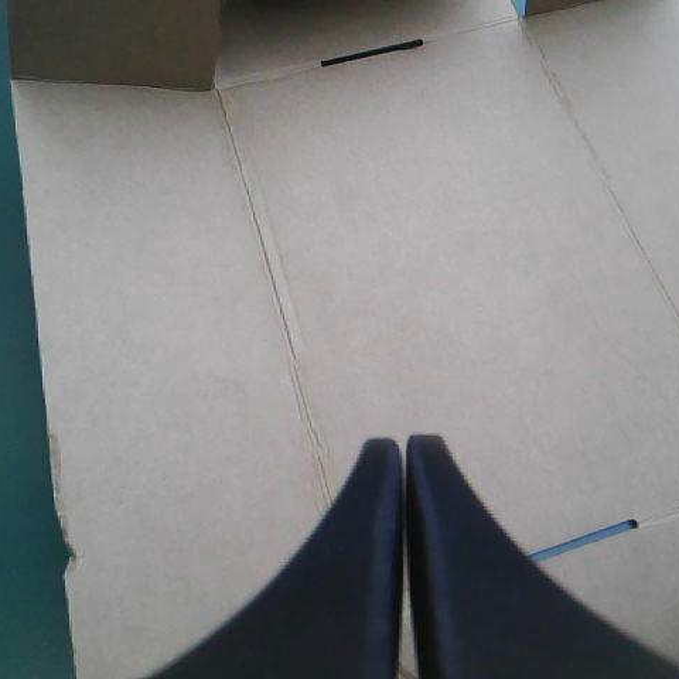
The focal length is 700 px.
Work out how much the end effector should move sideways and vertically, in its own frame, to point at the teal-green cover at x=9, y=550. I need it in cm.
You'd move 15.8 centimeters to the left and 12.4 centimeters down.

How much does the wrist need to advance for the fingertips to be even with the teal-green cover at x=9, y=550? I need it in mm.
About 134 millimeters along the axis.

